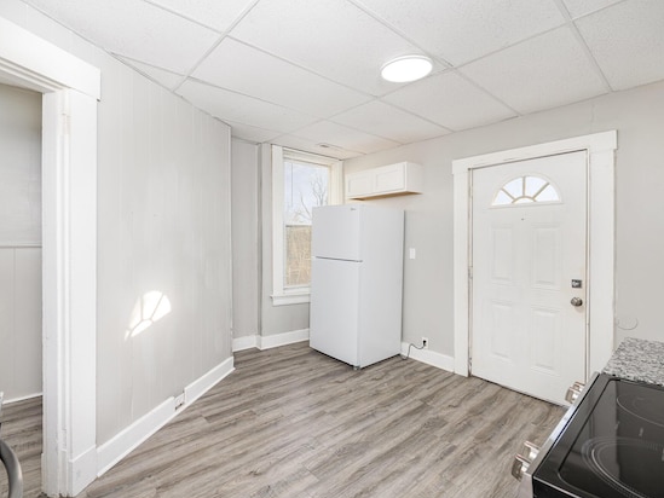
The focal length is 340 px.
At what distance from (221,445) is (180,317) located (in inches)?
36.0

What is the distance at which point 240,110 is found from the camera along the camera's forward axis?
106 inches

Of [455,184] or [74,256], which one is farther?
[455,184]

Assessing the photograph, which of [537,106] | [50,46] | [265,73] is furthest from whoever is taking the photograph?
[537,106]

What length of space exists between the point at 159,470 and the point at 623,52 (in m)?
3.39

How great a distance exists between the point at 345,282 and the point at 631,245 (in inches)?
86.4

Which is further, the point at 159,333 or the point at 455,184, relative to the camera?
the point at 455,184

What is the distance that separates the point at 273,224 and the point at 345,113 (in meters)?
1.57

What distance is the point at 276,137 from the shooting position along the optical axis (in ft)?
11.3

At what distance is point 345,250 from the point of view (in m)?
3.36

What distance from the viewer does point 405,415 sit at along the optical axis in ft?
8.09

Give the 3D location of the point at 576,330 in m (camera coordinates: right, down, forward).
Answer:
(1.83, 0.61, 2.55)

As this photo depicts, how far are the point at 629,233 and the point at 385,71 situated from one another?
1.96 metres

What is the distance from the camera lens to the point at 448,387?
2.93 m

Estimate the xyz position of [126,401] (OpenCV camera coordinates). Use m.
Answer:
(-1.22, 0.91, 1.99)

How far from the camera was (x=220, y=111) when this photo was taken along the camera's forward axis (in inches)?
107

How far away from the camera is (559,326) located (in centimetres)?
264

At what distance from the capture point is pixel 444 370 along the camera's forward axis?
129 inches

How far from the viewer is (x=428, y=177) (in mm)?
3415

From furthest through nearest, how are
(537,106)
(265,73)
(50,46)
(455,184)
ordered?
(455,184)
(537,106)
(265,73)
(50,46)

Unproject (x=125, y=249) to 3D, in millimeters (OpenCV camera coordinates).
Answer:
(-1214, 4, 1964)

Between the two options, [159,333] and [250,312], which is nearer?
[159,333]

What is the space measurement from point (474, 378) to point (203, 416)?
7.64 ft
